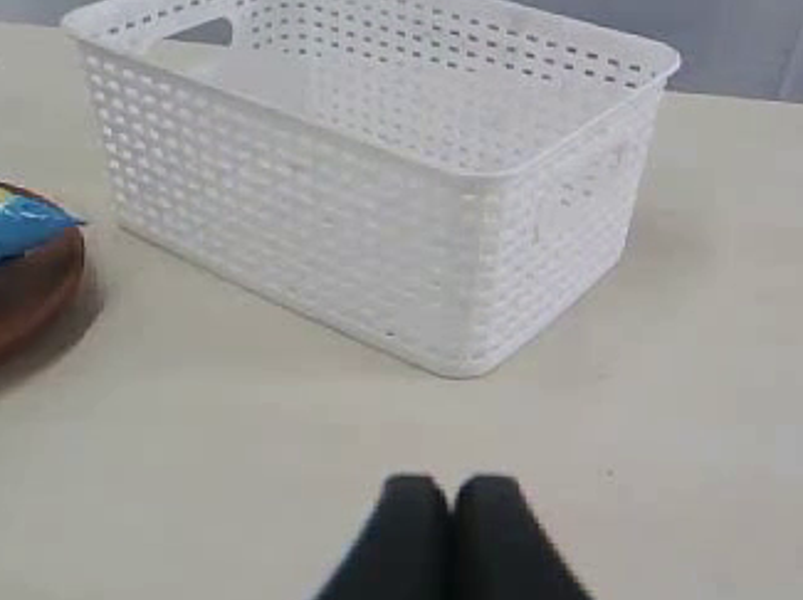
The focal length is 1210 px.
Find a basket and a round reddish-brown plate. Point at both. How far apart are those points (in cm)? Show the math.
Basket: pixel (406, 156), depth ≈ 40.1 cm
Round reddish-brown plate: pixel (11, 304), depth ≈ 45.0 cm
Offset in the image plane ≈ 15.5 cm
Depth offset = 45.0 - 40.1 = 4.9 cm
Total distance = √(offset in the image plane² + depth offset²) = √(15.5² + 4.9²) = 16.3 cm
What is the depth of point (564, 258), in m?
0.473
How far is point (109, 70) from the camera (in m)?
0.480
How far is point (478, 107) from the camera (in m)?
0.572
